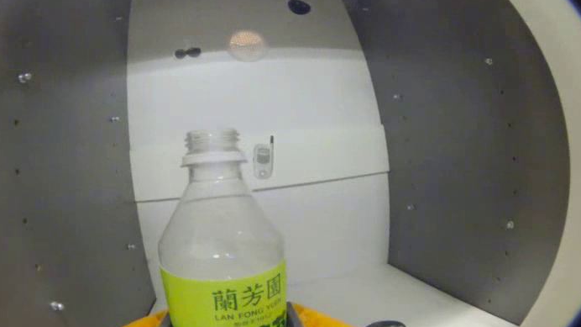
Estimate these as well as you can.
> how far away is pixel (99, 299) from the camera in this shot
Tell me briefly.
The camera is separated from pixel (99, 299) by 0.163 m.
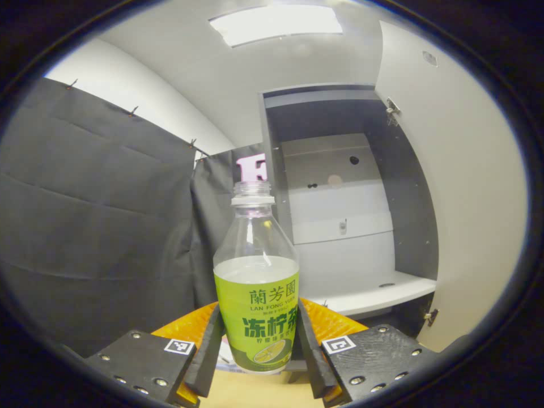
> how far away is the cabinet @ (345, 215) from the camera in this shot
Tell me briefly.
The camera is separated from the cabinet @ (345, 215) by 0.617 m.
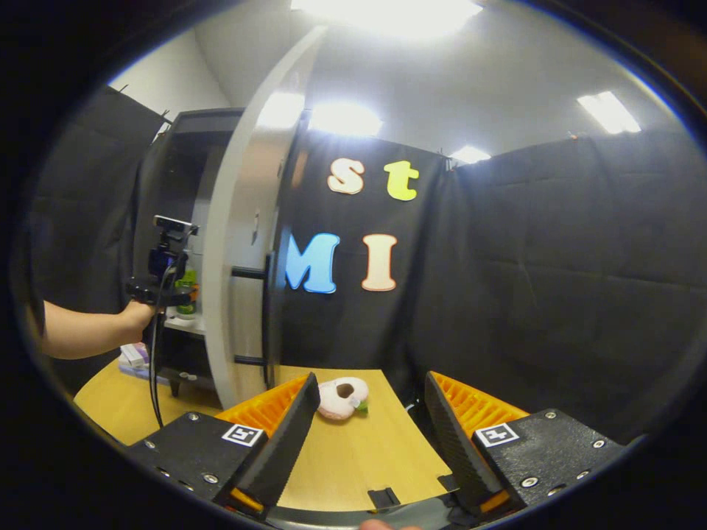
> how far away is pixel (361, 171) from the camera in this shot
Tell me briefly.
The camera is separated from pixel (361, 171) by 1.158 m.
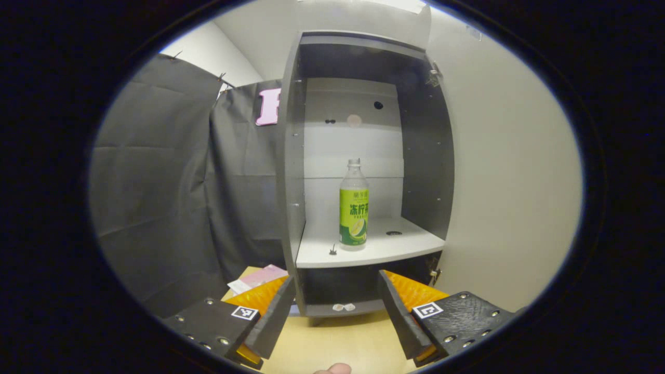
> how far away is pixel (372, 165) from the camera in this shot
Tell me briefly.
The camera is separated from pixel (372, 165) by 0.594 m.
